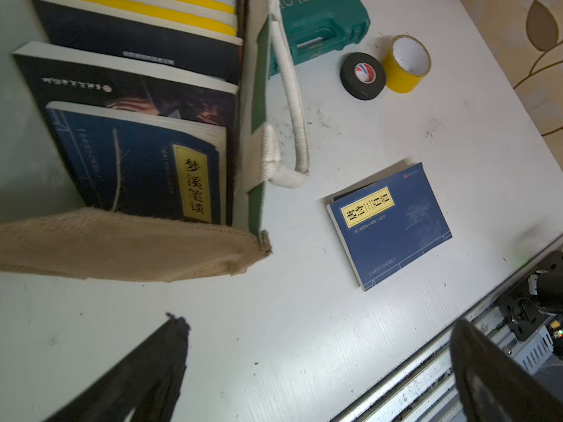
**how far forward along the gripper's pointing direction is the canvas bag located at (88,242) relative to the finger tips
No need to be exact. Say it as you would aloud.**
fifty-six millimetres

**What planar move lines the claw up with the navy book located at (81,25), no forward motion? No need to be exact. Say it as you would aloud.**
one hundred eighty-one millimetres left, ninety-eight millimetres up

**Is the canvas bag positioned to the left or right of the gripper in this frame?**
left

